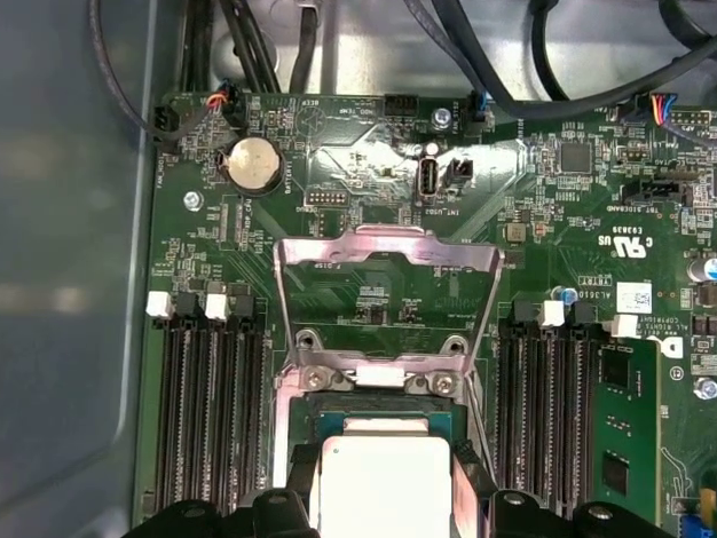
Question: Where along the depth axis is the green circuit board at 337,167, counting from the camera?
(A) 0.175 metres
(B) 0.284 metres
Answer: (A) 0.175 metres

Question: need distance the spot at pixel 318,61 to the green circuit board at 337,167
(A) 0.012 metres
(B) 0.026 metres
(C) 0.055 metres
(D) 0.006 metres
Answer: (C) 0.055 metres

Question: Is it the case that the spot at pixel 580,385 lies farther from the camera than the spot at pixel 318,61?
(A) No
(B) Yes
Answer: (A) No

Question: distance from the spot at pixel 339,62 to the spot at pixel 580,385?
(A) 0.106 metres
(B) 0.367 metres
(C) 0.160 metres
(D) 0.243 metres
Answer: (C) 0.160 metres

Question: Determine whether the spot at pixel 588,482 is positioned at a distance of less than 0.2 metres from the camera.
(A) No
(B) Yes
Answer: (B) Yes

